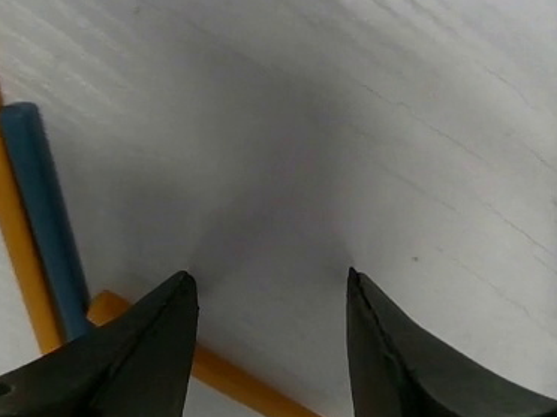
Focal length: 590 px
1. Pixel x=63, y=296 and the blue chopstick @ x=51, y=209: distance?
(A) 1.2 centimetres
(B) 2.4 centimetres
(B) 2.4 centimetres
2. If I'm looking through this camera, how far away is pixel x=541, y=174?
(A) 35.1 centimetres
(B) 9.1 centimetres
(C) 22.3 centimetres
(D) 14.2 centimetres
(D) 14.2 centimetres
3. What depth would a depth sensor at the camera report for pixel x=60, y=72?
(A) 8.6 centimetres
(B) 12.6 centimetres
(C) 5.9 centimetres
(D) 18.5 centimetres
(B) 12.6 centimetres
